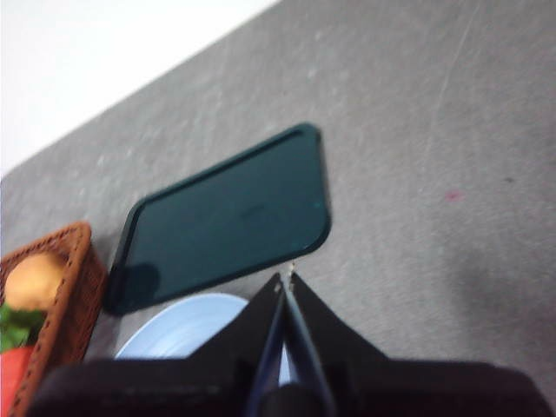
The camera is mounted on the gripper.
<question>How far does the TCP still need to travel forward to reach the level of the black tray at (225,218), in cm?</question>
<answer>That'd be 26.1 cm.</answer>
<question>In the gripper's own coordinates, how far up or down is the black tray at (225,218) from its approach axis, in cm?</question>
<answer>In gripper coordinates, the vertical correction needed to align with the black tray at (225,218) is 8.2 cm down.</answer>
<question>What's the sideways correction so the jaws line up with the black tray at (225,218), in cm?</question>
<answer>Roughly 6.1 cm left for the black tray at (225,218).</answer>
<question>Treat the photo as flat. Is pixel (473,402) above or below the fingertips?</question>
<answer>Pixel (473,402) appears below the fingertips in the photo.</answer>
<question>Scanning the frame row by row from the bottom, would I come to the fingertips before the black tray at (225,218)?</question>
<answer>Yes.</answer>
